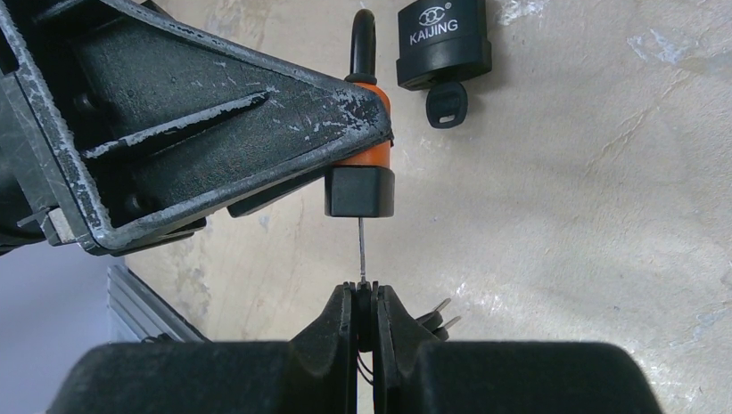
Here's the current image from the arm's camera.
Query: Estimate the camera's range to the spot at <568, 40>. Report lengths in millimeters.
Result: 207
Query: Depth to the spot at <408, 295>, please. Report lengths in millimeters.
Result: 285
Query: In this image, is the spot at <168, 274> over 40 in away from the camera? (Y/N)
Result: N
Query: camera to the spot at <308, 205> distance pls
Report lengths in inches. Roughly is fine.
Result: 14
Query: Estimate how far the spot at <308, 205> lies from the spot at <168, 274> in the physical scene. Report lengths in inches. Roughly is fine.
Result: 12
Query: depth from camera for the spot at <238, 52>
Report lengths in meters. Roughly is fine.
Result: 0.11
